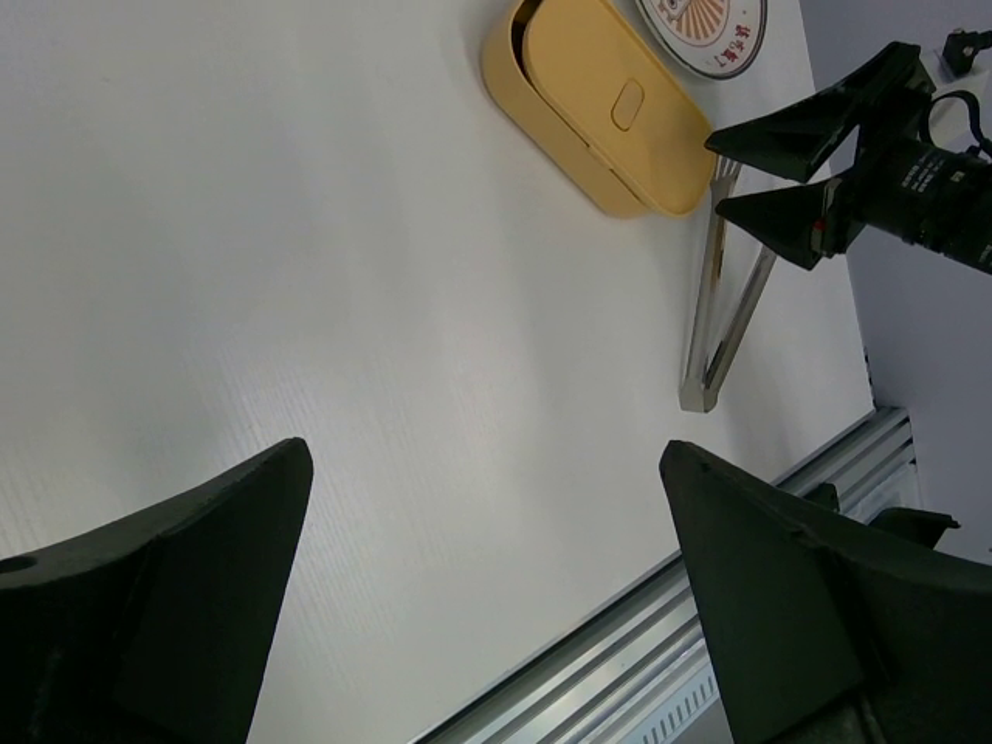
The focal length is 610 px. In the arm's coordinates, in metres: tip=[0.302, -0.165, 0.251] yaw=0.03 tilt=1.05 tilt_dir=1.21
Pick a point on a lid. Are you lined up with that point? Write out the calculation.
Lid: at (594, 70)
Going straight down, the gripper lands at: (265, 430)
Error right in the picture ~ 0.202 m
Error up in the picture ~ 0.257 m
Picture right, in the arm's axes = (cos(yaw), sin(yaw)) = (cos(0.03), sin(0.03)) = (1.000, 0.030)
Picture up, in the arm's axes = (-sin(yaw), cos(yaw)) = (-0.030, 1.000)
Move = error right * picture right + error up * picture up = 0.202 * (1.000, 0.030) + 0.257 * (-0.030, 1.000) = (0.194, 0.263) m
Goal = tip + move = (0.302, -0.165) + (0.194, 0.263) = (0.496, 0.098) m
Length of the move = sqrt(0.194**2 + 0.263**2) = 0.327 m
Lined up (within 0.02 m)? 0.327 >= 0.02, so no
